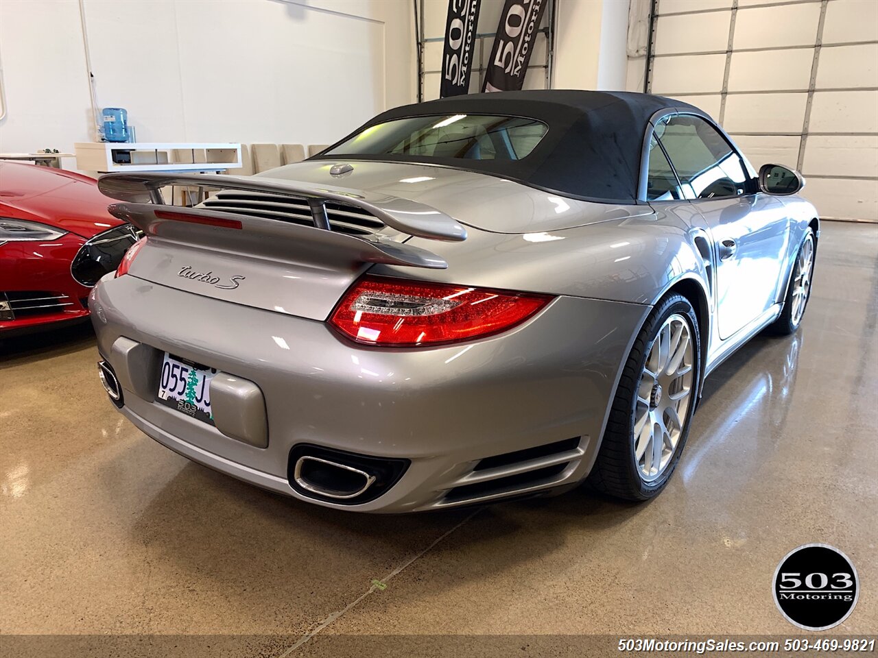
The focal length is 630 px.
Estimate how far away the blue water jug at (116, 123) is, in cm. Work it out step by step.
Edges: (114, 107), (114, 142)
Real span ≈ 40.8 cm
Span in the image = 142 - 107 = 35 px
Depth = focal length × real span / span in the image = 630 × 40.8 / 35 = 734.4 cm
